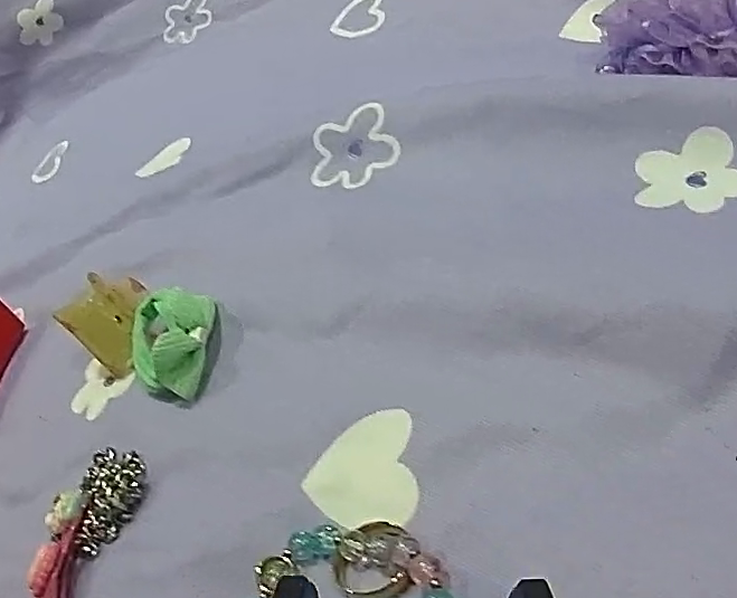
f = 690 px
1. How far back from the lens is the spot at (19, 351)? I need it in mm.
350 mm
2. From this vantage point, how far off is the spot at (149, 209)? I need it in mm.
356 mm
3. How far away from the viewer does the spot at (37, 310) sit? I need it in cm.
36.9 cm
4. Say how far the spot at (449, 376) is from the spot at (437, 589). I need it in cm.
6.6 cm
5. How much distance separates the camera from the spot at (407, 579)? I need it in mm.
162 mm
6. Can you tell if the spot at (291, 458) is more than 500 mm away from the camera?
No
